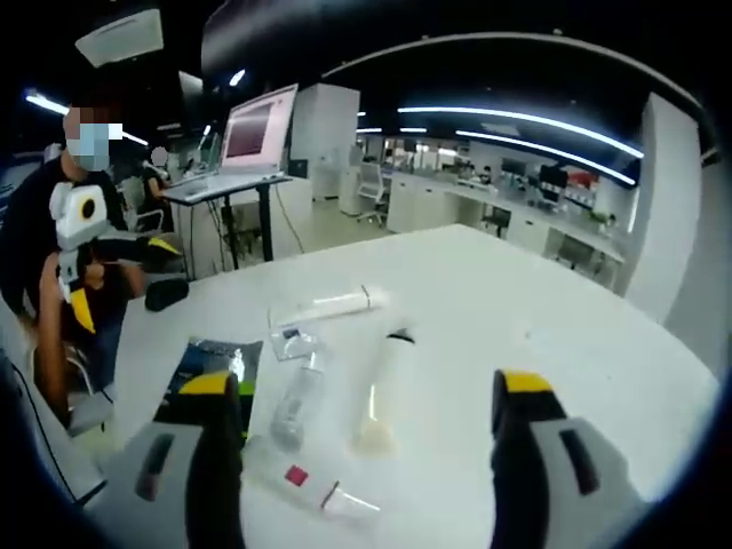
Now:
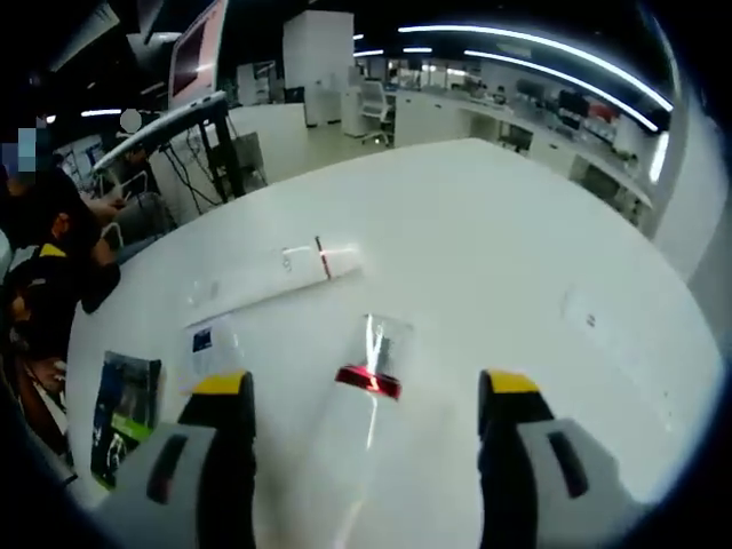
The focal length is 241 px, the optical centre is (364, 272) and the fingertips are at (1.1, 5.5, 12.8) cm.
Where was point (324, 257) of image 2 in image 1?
[368, 296]
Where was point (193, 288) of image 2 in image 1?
[274, 306]
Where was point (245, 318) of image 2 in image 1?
[315, 326]
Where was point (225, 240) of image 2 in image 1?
[293, 280]
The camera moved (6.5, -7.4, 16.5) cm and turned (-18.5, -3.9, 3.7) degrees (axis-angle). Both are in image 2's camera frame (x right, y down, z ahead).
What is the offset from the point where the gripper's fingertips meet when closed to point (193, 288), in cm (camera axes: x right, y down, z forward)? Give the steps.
Same point in image 1: (274, 306)
Lens distortion: too large to triangulate
Depth by eye ≈ 21.2 cm
Right of the camera ≈ -18.5 cm
Down from the camera ≈ 1.8 cm
Offset = (right, down, depth) − fingertips = (-18.5, 1.8, 21.2) − (1.1, 5.5, 12.8) = (-19.6, -3.7, 8.4) cm
Would the fingertips close on that exact spot? no
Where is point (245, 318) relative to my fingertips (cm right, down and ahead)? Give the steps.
Same point in image 1: (315, 326)
Lens distortion: too large to triangulate
Depth by eye ≈ 18.9 cm
Right of the camera ≈ -10.5 cm
Down from the camera ≈ 4.0 cm
Offset = (right, down, depth) − fingertips = (-10.5, 4.0, 18.9) − (1.1, 5.5, 12.8) = (-11.6, -1.5, 6.1) cm
Would the fingertips close on that exact spot? no
